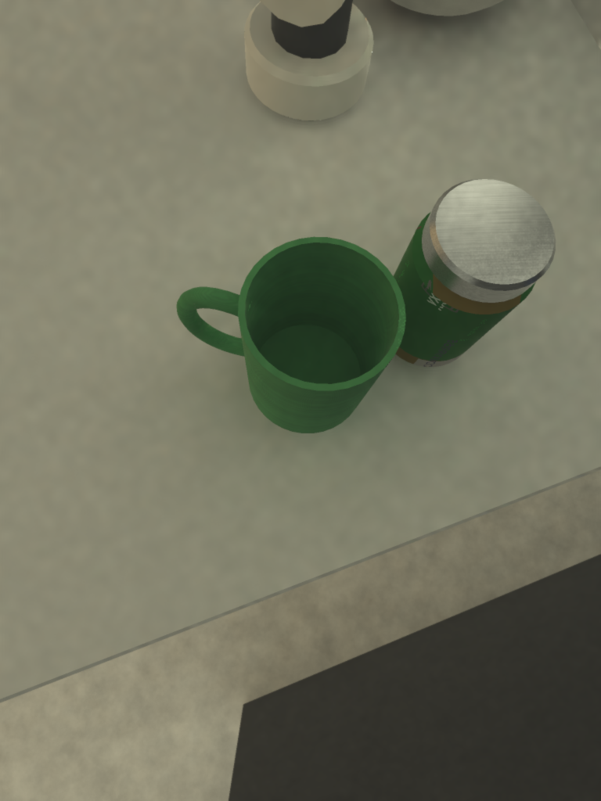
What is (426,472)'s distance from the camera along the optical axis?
0.274 meters

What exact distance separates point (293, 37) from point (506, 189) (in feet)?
0.637

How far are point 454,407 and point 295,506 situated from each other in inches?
4.62

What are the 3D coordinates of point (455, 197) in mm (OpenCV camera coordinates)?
(70, -92, 206)

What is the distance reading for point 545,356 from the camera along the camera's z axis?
0.299 m

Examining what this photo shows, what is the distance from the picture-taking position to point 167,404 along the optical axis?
0.275 m

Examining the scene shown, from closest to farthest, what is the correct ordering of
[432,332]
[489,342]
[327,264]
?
1. [327,264]
2. [432,332]
3. [489,342]

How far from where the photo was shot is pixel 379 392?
286 millimetres

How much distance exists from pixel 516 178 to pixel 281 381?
27.2 centimetres

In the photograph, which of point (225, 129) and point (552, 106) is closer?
point (225, 129)

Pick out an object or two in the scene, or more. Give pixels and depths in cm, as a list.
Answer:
- jar (470,267): 19.7 cm

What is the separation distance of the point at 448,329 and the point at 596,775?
0.555 m

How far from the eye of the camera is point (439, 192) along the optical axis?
0.329 metres

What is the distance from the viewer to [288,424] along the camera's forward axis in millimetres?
260

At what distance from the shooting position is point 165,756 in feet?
3.312

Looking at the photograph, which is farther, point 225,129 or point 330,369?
point 225,129

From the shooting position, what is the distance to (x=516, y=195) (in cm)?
20.9

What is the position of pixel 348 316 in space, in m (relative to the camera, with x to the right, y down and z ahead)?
(0.028, -0.048, 0.260)
